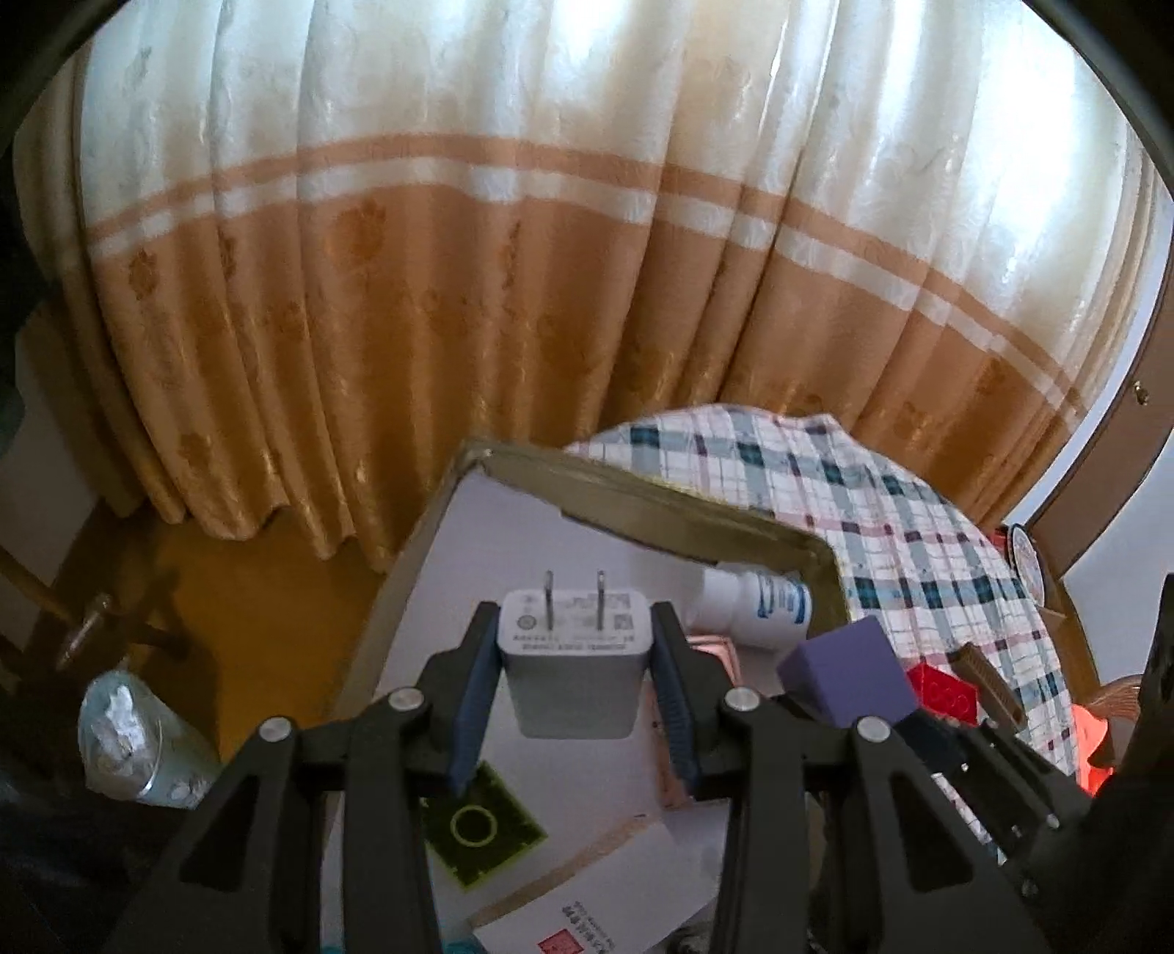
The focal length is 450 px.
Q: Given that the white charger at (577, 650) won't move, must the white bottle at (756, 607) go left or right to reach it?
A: left
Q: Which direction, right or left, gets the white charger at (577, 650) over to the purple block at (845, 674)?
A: right
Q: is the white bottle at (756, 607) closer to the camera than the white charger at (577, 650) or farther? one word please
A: farther
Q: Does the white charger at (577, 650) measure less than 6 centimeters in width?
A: yes
